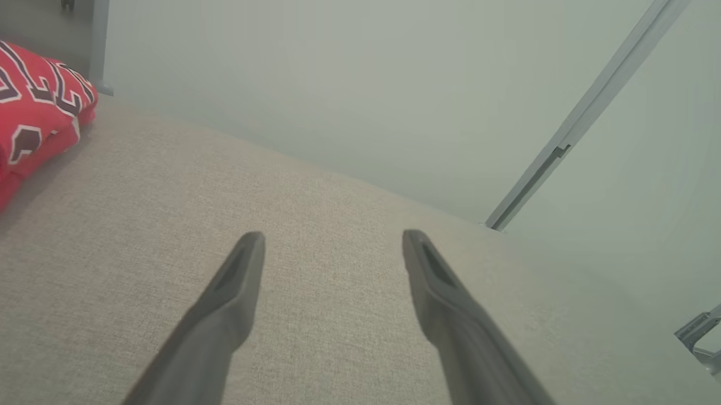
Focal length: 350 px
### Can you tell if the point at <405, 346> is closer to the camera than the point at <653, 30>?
yes

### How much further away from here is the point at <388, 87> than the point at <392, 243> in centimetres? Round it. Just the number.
37

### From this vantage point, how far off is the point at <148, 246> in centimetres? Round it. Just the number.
24

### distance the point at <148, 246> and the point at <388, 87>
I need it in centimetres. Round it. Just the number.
62

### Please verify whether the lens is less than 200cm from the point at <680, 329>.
yes

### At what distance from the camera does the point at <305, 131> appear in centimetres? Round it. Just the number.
79

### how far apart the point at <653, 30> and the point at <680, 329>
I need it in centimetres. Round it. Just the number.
115

